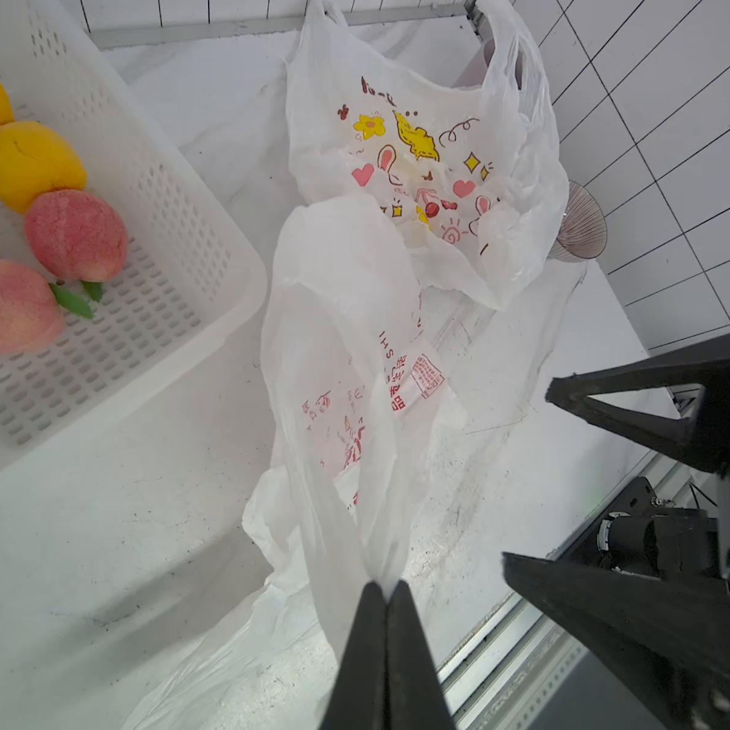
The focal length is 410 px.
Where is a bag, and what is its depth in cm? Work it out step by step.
Pixel: (451, 156)
Endpoints: (289, 154), (558, 154)
Span in the image = 558 - 289 = 269 px
Physical span ≈ 32.2 cm
Distance from the camera = focal length × physical span / span in the image = 410 × 32.2 / 269 = 49.1 cm
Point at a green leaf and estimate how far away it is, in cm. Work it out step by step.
Pixel: (70, 300)
Endpoints: (52, 291), (92, 313)
Span in the image = √((92 - 52)² + (313 - 291)²) = 46 px
Physical span ≈ 3.7 cm
Distance from the camera = focal length × physical span / span in the image = 410 × 3.7 / 46 = 33.0 cm
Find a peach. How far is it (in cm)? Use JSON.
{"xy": [5, 310], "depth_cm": 29.4}
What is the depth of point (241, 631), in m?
0.346
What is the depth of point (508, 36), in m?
0.491
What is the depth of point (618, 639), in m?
0.137
